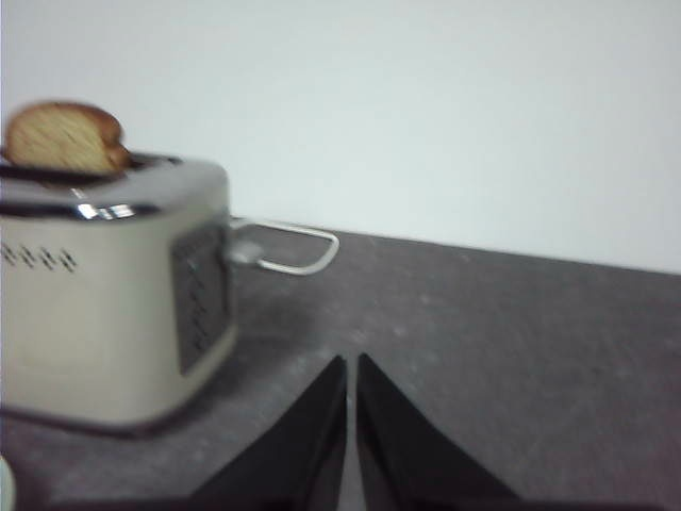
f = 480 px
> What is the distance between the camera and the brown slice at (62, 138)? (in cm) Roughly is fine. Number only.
36
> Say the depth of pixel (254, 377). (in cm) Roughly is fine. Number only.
43
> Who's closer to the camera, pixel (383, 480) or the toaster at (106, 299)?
pixel (383, 480)
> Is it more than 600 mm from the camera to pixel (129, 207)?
no
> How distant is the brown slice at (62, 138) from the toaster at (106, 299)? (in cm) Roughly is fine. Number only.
15
